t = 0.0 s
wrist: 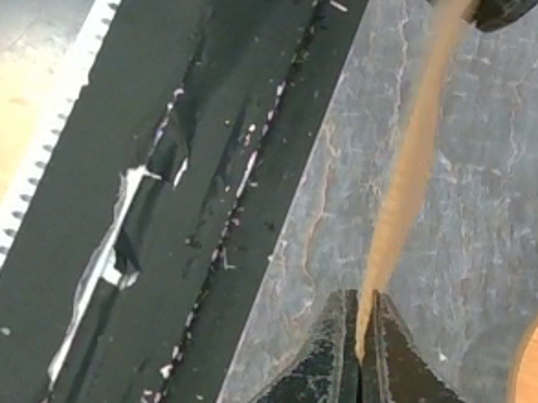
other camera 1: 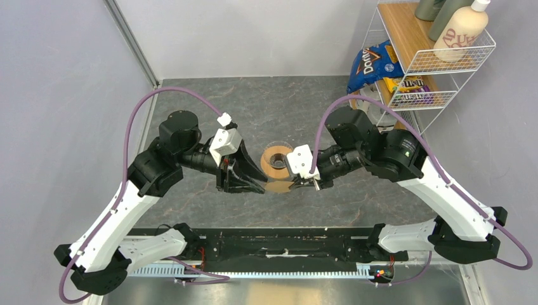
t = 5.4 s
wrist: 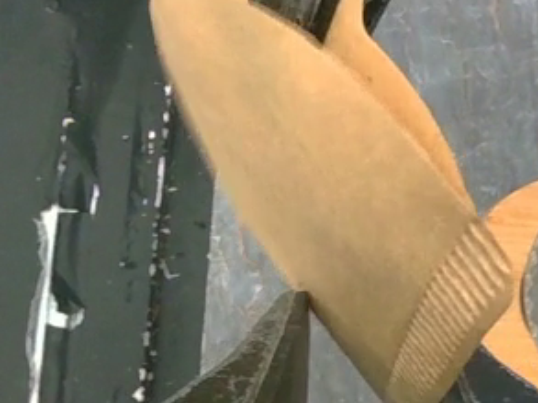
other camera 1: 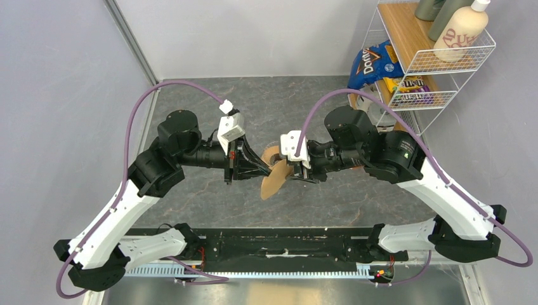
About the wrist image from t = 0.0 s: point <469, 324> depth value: 19.7 inches
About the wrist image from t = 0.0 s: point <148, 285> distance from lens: 19.2 inches
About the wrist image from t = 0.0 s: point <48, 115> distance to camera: 19.7 inches
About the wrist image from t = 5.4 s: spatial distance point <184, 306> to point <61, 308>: 2.8 inches
